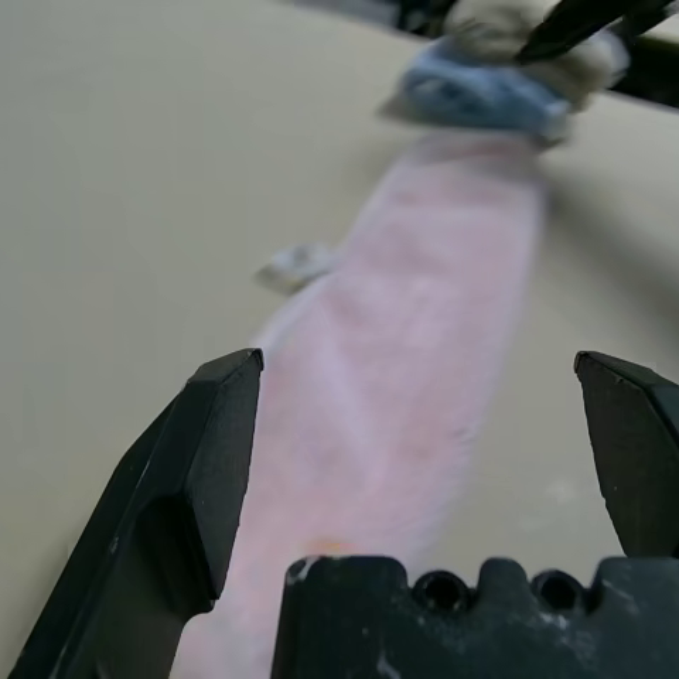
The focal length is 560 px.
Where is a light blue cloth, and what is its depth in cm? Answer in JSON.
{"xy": [461, 92], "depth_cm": 50.6}
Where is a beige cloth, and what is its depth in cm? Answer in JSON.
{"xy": [490, 28], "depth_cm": 49.4}
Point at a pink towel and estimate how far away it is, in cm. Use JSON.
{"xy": [386, 352], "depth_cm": 27.1}
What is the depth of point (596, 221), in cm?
40.3
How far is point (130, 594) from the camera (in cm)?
7.2
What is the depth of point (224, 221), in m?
0.357
